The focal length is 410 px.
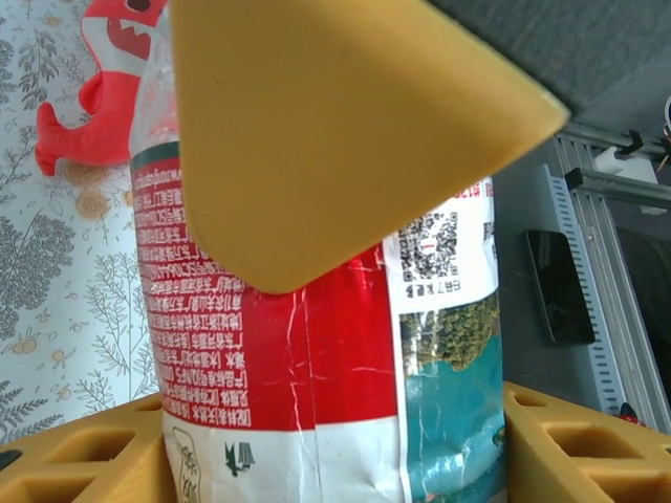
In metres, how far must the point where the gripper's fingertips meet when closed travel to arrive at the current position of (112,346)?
0.346

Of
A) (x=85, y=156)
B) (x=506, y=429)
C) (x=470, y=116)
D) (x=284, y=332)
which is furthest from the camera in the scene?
(x=85, y=156)

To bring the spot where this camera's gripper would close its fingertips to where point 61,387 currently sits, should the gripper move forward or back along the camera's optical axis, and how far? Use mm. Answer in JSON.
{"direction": "forward", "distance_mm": 254}

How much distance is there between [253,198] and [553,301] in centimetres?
59.4

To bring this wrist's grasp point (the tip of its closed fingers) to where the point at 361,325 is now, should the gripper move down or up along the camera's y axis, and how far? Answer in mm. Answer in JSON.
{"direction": "up", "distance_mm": 25}

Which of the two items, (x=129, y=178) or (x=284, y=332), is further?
(x=129, y=178)

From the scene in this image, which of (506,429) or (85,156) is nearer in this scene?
(506,429)

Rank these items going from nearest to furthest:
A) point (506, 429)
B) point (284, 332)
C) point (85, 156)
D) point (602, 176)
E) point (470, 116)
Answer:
point (470, 116) < point (284, 332) < point (506, 429) < point (85, 156) < point (602, 176)

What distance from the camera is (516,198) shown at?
604 mm

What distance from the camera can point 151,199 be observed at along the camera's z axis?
60 millimetres

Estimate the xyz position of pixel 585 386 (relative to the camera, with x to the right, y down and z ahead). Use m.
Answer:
(0.325, 0.172, 0.522)

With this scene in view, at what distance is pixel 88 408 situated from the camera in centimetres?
34.9

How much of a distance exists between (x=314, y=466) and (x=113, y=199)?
432 millimetres

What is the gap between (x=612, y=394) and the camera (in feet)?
1.748

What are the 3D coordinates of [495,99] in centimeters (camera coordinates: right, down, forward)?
(1.2, -1.1, 3.0)

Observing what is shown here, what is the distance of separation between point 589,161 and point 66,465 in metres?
0.827

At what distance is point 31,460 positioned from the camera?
0.064 m

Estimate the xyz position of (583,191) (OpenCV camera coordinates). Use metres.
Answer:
(0.410, -0.098, 0.665)

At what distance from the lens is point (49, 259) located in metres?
0.379

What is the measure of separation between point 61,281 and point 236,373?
397mm

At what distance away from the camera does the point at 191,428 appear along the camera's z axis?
0.197 ft

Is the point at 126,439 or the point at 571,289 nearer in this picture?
the point at 126,439

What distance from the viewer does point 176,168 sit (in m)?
0.057

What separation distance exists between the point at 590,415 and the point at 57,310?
414 mm

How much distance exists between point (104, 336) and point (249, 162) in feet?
1.296

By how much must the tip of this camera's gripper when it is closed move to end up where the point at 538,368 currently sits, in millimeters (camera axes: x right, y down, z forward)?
(254, 109, 412)

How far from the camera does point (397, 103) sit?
0.105 ft
